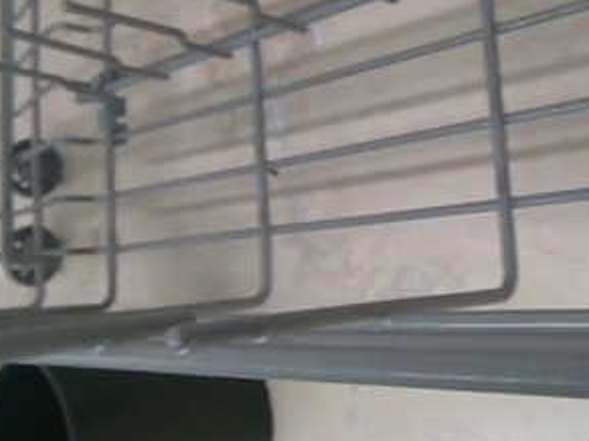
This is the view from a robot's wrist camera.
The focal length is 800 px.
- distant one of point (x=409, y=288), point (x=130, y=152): point (x=130, y=152)
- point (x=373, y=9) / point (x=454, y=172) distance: 8.0 cm
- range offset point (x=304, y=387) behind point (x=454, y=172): 5.4 cm
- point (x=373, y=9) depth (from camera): 32.2 cm
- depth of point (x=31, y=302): 51.0 cm
